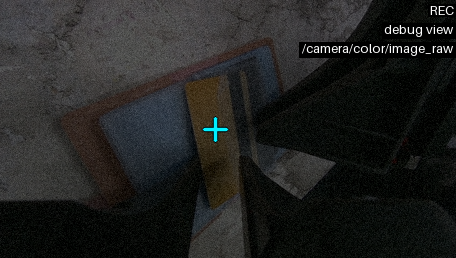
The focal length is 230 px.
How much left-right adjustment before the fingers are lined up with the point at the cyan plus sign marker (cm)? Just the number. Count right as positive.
-0.2
